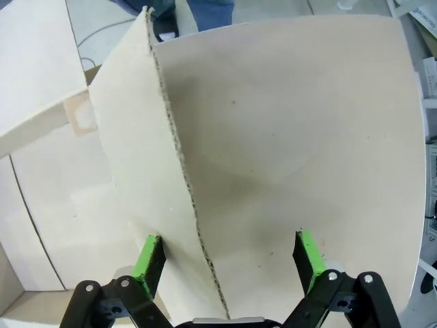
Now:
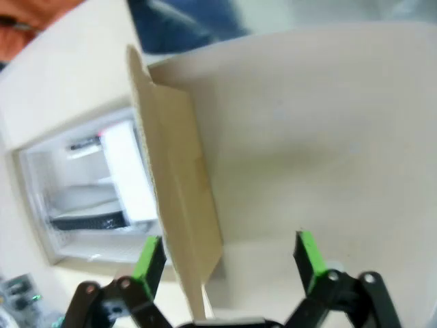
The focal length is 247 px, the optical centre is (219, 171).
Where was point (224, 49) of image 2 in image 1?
[168, 45]
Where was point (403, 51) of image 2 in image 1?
[359, 42]
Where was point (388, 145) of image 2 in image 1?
[351, 138]
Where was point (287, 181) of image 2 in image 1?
[249, 189]
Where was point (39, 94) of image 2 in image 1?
out of view
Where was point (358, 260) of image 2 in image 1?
[332, 258]
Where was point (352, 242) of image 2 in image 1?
[324, 242]
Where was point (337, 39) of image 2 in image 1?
[293, 31]
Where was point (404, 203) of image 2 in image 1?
[371, 194]
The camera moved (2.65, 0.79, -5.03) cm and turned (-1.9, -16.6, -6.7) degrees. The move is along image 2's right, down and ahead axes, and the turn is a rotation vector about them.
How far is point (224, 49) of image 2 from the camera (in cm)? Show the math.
Same point in image 1: (168, 45)
Lens distortion: too large to triangulate
Depth ≈ 31.5 cm
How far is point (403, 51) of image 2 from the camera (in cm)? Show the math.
Same point in image 1: (359, 42)
Lens distortion: too large to triangulate
Depth ≈ 24.5 cm
